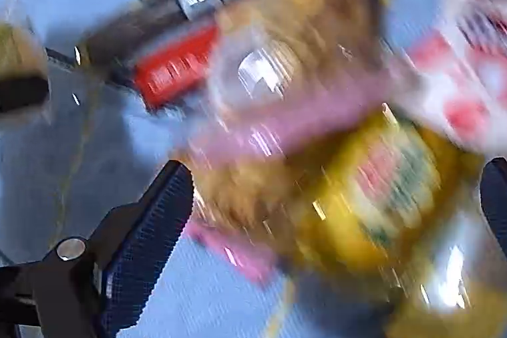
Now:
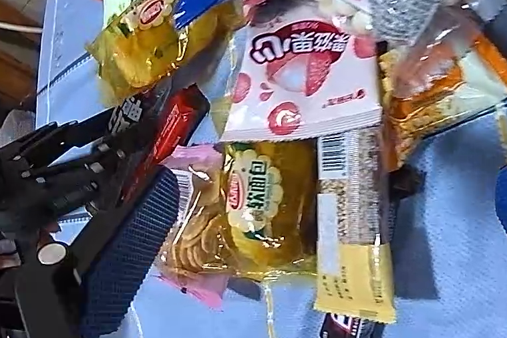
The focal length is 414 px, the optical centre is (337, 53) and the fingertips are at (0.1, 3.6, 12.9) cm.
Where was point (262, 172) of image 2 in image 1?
[417, 164]
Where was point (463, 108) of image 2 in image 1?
out of view
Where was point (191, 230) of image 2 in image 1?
[269, 177]
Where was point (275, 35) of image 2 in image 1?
[491, 22]
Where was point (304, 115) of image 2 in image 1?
[491, 126]
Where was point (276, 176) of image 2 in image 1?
[433, 178]
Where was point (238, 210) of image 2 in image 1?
[367, 193]
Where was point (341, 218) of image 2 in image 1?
[481, 256]
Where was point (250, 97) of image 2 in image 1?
[442, 69]
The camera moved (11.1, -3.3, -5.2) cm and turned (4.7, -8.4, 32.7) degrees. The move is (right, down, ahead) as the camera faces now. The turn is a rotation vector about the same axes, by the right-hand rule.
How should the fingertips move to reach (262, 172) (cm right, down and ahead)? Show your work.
In image 1: (417, 164)
Lens distortion: small
Without the rotation = (417, 164) rotated by (-4.7, 8.4, -32.7) degrees = (543, 122)
Shift in x = 543 − 262 = 281 px
Pixels from centre = 543 − 337 = 206 px
Depth = (focal length × move right − pixels from centre × move ahead) ÷ shift = (414 × 11.1 − 206 × (-5.2)) ÷ 281 = (4595.4 − (-1071.2)) ÷ 281 = 5666.6 ÷ 281 = 20.2 cm
Right of the camera ≈ -3.8 cm
Down from the camera ≈ 6.0 cm
Offset = (right, down, depth) − fingertips = (-3.8, 6.0, 20.2) − (0.1, 3.6, 12.9) = (-3.9, 2.4, 7.3) cm
If I closed now, would that point be between the fingertips? no
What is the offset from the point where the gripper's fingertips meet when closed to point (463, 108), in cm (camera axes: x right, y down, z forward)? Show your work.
In image 1: out of view, so can't triangulate
Depth by eye ≈ 18.0 cm
Right of the camera ≈ 5.7 cm
Down from the camera ≈ 2.5 cm
Offset = (right, down, depth) − fingertips = (5.7, 2.5, 18.0) − (0.1, 3.6, 12.9) = (5.6, -1.1, 5.1) cm
If I closed now, would that point be between the fingertips? no
